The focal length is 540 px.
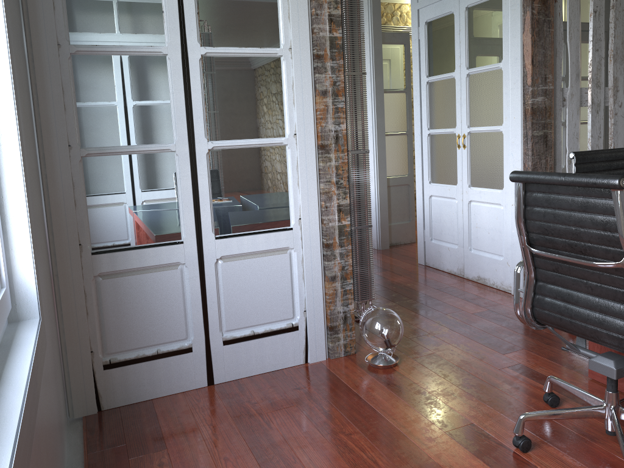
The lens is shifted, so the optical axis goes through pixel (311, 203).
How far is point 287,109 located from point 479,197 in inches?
77.9

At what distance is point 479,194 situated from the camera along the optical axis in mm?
4029

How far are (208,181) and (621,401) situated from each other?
1904mm

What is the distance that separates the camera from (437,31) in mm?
4312

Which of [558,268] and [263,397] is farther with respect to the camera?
[263,397]

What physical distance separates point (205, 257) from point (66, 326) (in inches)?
26.1

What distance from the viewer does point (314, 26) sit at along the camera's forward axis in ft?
8.71

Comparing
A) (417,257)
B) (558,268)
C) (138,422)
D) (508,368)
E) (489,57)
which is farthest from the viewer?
(417,257)

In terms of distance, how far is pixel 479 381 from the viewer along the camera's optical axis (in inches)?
99.8

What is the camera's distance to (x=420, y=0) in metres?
4.46

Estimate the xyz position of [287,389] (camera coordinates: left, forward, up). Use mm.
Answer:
(114, 2558, -878)

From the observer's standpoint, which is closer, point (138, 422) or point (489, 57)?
point (138, 422)

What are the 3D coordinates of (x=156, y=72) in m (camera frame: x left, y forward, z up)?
(0.69, 2.41, 0.59)

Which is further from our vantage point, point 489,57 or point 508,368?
point 489,57

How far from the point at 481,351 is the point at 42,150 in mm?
2342

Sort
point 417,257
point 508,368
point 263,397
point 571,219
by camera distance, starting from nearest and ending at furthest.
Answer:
point 571,219
point 263,397
point 508,368
point 417,257

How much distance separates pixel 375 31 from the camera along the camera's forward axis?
17.2 ft

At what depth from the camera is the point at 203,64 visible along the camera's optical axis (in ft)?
8.18

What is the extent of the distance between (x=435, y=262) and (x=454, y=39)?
1.83 meters

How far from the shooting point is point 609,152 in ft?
9.93

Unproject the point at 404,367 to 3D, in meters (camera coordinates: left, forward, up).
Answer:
(-0.47, 2.73, -0.83)

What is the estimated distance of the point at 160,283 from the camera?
250 cm

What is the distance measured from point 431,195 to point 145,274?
9.17 feet
